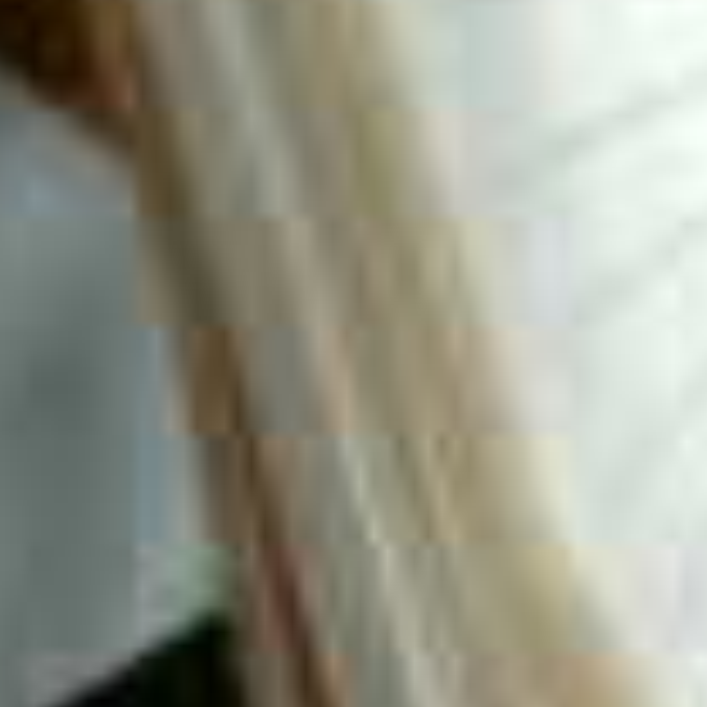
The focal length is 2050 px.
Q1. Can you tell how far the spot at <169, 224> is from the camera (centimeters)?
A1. Approximately 8.9 cm

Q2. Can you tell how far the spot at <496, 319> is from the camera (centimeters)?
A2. Approximately 9.1 cm

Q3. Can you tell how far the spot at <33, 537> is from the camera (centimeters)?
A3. Approximately 49.1 cm

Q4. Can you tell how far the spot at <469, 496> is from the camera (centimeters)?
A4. Approximately 8.6 cm

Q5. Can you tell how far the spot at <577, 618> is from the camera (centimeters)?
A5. Approximately 8.8 cm

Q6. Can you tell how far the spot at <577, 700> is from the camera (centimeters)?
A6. Approximately 8.8 cm

